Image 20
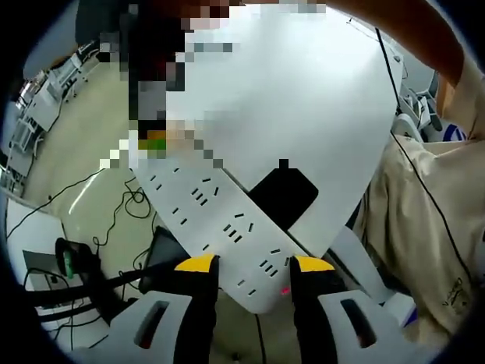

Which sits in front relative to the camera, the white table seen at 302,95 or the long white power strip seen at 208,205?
long white power strip

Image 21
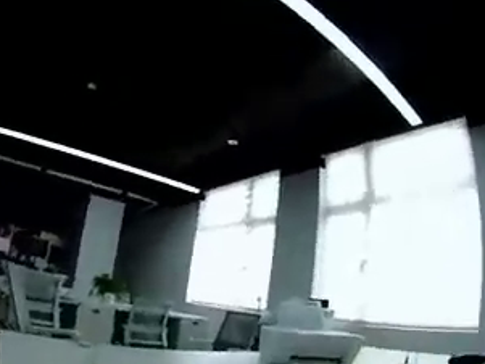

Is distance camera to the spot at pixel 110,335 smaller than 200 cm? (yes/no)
No

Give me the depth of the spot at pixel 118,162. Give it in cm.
430.6

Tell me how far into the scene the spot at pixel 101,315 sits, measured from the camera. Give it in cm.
296.3

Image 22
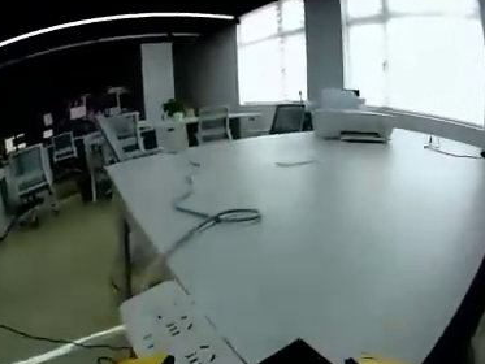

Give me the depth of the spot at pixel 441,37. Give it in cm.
203.1

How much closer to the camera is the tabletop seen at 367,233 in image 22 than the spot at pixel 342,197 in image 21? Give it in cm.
316.2

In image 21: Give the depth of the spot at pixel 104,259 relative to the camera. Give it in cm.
534.7

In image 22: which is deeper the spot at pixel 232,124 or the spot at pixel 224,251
spot at pixel 232,124

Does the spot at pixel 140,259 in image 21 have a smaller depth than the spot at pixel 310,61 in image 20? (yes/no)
No

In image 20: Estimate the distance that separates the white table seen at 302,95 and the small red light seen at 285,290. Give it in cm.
23.5

